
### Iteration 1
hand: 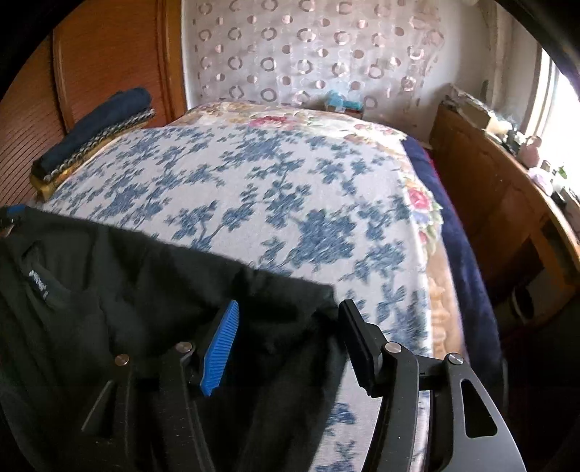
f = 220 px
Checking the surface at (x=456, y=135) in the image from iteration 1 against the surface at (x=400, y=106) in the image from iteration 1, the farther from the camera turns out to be the surface at (x=400, y=106) in the image from iteration 1.
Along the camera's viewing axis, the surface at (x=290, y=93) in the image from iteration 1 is one hundred seventy-two centimetres out.

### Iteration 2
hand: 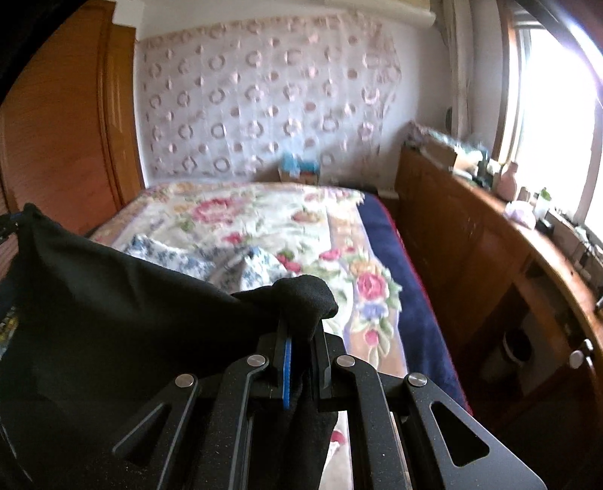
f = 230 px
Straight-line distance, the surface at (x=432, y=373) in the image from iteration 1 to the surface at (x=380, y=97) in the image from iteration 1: two hundred thirteen centimetres.
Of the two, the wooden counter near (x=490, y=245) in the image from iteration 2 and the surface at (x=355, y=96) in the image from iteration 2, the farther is the surface at (x=355, y=96) in the image from iteration 2.

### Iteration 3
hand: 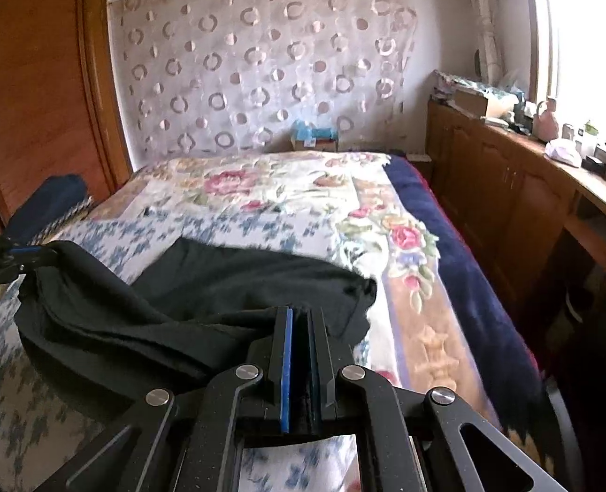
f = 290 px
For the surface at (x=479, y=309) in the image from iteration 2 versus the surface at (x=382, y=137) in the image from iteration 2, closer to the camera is the surface at (x=479, y=309) in the image from iteration 2.
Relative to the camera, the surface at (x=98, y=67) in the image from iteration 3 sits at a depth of ninety centimetres.
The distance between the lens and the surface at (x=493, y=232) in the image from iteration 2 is ninety-four centimetres.
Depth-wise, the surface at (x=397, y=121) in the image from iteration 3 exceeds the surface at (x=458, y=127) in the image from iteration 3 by forty-two centimetres.
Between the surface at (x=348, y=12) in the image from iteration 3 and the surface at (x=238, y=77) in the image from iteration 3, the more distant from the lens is the surface at (x=238, y=77) in the image from iteration 3.
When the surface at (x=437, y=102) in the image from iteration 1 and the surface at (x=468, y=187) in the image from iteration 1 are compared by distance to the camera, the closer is the surface at (x=468, y=187) in the image from iteration 1.
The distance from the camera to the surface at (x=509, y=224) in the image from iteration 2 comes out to eighty-two centimetres.
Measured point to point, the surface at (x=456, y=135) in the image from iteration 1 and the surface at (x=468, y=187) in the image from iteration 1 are forty-seven centimetres apart.
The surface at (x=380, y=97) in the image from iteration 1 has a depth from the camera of one hundred fifty-six centimetres.
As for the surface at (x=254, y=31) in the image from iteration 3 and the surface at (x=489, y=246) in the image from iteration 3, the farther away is the surface at (x=254, y=31) in the image from iteration 3.
